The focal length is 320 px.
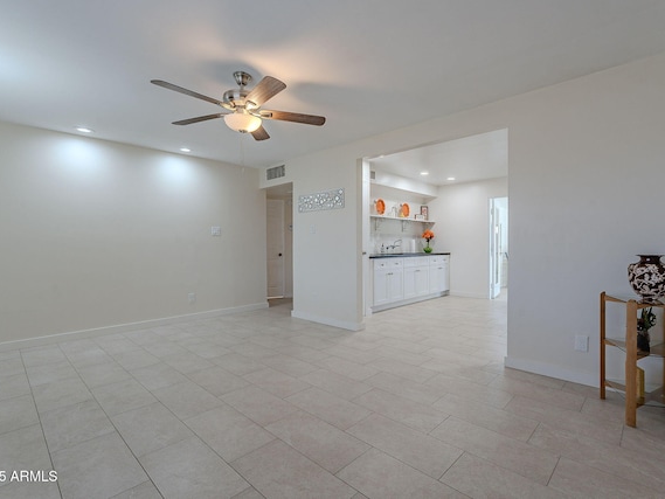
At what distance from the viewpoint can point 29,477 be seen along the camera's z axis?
65.1 inches

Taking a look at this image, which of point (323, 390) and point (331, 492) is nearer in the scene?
point (331, 492)

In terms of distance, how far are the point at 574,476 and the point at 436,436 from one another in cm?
67

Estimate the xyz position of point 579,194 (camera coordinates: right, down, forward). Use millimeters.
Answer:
(2010, -447, 2493)

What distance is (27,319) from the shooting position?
3.81m

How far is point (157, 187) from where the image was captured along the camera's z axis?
4729 mm

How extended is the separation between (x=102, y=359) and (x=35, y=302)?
130 cm

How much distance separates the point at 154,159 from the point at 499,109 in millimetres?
4490

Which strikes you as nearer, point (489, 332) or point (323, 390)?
point (323, 390)

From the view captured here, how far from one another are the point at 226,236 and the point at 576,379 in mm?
4949

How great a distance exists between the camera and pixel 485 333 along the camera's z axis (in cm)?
399

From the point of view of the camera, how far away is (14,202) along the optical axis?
3.75m

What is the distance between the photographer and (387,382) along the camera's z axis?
8.59ft

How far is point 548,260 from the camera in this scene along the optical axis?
8.68 feet

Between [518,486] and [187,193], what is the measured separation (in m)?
5.11

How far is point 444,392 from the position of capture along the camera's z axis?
243 centimetres

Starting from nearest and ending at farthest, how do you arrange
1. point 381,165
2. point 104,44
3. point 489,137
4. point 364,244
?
1. point 104,44
2. point 489,137
3. point 364,244
4. point 381,165

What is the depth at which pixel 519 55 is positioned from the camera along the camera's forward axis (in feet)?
7.20

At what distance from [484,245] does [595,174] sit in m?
4.40

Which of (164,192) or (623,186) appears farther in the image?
(164,192)

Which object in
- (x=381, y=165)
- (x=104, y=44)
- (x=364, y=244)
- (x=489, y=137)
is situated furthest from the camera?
(x=381, y=165)

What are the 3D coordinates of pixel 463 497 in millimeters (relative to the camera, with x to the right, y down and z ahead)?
(589, 1109, 1397)

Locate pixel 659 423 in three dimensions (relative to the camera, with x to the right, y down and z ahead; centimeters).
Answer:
(206, 109, 190)
